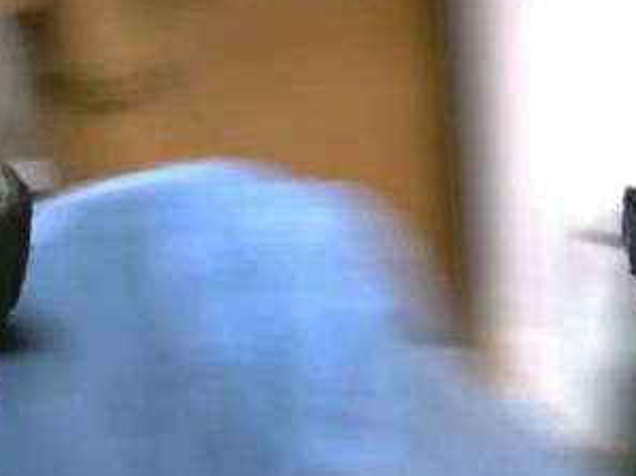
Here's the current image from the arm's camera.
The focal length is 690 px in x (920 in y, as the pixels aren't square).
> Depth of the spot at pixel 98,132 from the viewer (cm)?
Its depth is about 54.8 cm.
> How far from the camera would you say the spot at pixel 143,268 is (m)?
0.264 m from the camera.
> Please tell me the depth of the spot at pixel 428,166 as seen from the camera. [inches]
29.4 in.
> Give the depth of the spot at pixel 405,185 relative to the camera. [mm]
It's 737 mm away.
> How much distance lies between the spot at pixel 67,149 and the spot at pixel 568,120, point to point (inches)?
It comes to 16.2 in.
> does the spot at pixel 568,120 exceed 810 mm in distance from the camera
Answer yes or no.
No
